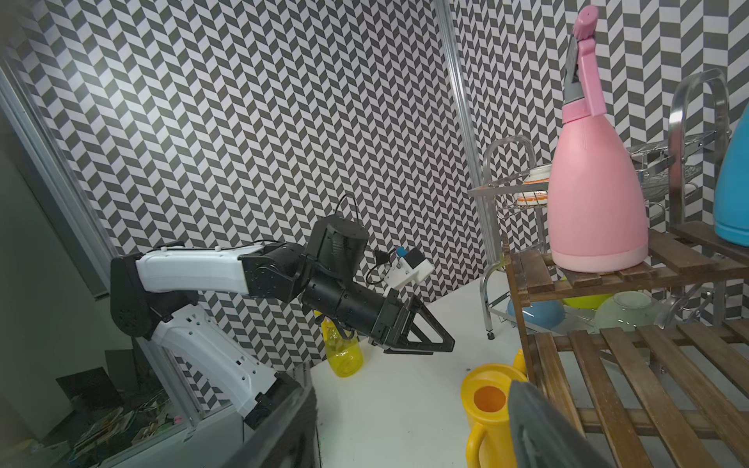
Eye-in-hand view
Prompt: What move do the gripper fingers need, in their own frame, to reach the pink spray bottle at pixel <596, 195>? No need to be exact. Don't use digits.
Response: right eighteen centimetres, then up two centimetres, then forward sixteen centimetres

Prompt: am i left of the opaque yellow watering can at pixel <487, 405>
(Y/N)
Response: Y

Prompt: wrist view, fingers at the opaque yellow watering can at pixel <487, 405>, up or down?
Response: down

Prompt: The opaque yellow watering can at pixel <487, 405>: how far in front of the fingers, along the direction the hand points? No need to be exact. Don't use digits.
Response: sixteen centimetres

